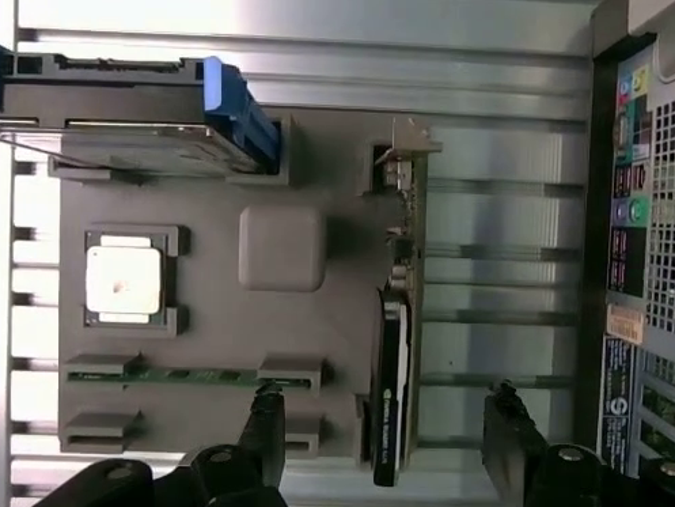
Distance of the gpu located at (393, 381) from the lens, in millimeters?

250mm

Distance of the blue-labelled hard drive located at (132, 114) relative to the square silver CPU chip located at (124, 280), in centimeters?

16.2cm

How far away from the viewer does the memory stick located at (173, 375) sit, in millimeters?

312mm

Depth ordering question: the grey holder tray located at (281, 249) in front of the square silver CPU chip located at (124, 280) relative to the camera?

Yes

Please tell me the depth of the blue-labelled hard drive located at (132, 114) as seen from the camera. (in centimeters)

17.1cm

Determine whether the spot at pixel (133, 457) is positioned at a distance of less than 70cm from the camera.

Yes

